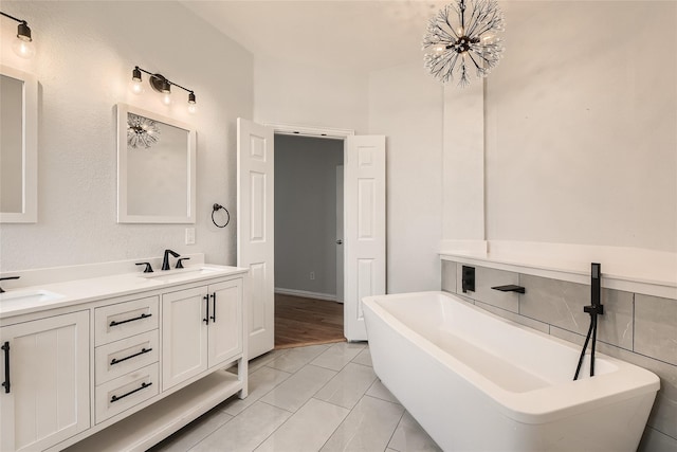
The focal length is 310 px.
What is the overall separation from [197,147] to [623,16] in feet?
9.75

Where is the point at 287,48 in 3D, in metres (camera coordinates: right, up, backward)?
(-0.48, 1.67, -2.91)

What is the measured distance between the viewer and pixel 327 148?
16.5 ft

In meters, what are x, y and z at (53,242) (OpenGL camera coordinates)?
(-1.49, -0.09, -1.63)

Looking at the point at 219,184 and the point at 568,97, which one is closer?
the point at 568,97

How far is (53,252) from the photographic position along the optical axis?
1.63 meters

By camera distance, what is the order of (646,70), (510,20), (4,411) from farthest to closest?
1. (510,20)
2. (646,70)
3. (4,411)

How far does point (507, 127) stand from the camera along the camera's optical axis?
2645 millimetres

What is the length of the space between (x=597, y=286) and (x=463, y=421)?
95 cm

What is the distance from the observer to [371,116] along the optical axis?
3410 millimetres

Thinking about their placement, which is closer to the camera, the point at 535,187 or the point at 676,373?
the point at 676,373

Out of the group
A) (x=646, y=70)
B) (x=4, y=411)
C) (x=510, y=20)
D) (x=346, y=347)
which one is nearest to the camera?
(x=4, y=411)

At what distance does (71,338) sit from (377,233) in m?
2.49

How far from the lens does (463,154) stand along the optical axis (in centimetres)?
288

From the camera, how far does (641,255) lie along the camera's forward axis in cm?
179

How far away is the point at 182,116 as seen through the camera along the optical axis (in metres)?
2.34

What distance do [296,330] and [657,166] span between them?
10.8 feet

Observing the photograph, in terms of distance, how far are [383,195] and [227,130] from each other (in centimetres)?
161

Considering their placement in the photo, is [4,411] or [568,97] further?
[568,97]

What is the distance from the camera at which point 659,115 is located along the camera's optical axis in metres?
1.71

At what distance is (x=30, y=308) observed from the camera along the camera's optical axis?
45.9 inches

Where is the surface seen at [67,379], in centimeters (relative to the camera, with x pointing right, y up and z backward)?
(-112, -63, -128)

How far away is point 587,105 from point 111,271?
322 cm
